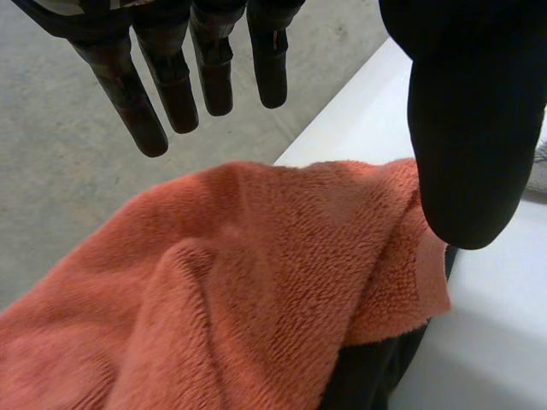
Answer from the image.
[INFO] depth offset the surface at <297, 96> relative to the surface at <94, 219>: 11.9cm
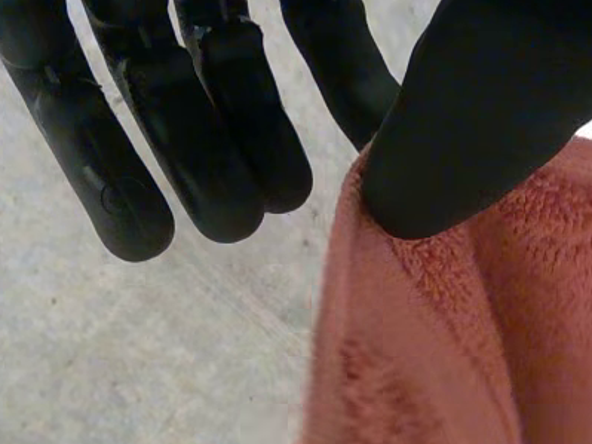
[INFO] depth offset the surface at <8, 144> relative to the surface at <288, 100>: -10.2cm
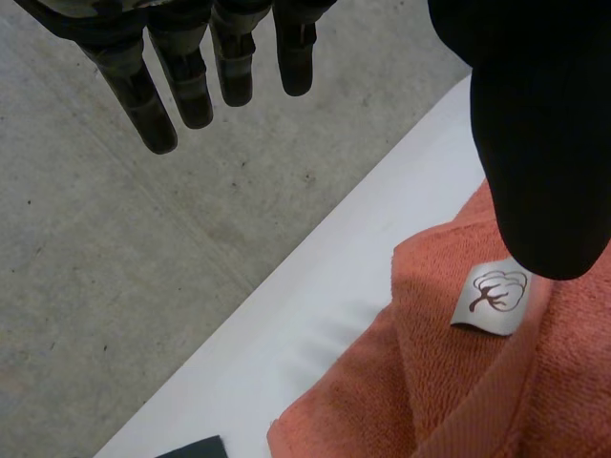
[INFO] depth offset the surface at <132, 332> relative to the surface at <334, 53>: -16.5cm
